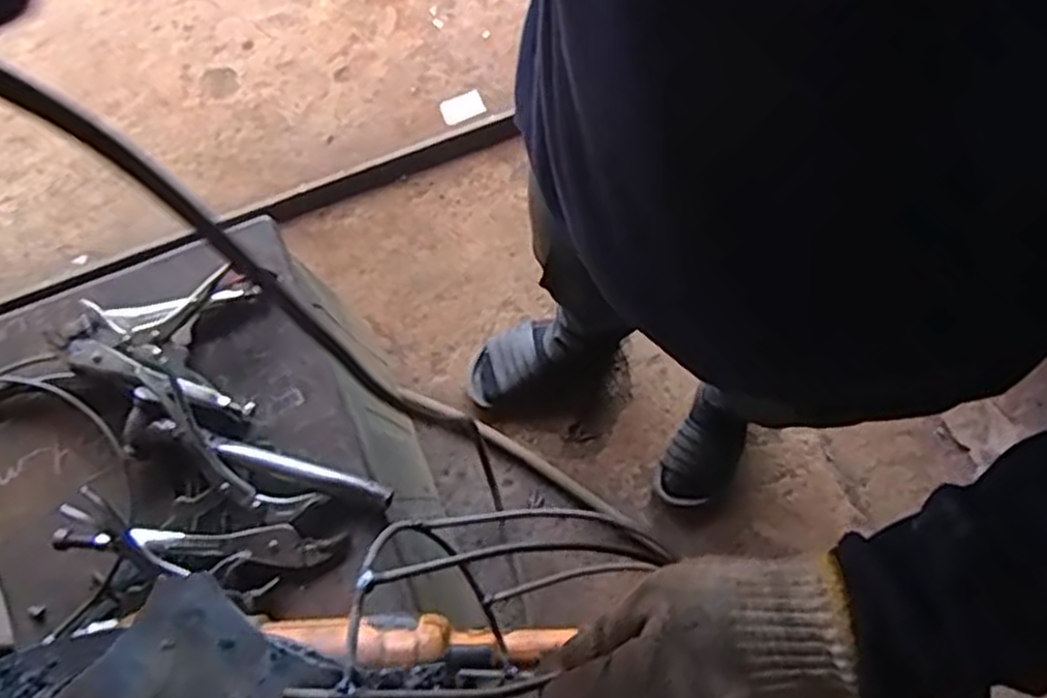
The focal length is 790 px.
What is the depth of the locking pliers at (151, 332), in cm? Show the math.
Opposite edges: (79, 300), (249, 298)
Actual size across the view: about 15.4 cm
Size in the image = sqrt((249 - 79)^2 + (300 - 298)^2) = 170 px
Distance from the camera = focal length * actual size / size in the image = 790 * 15.4 / 170 = 71.6 cm
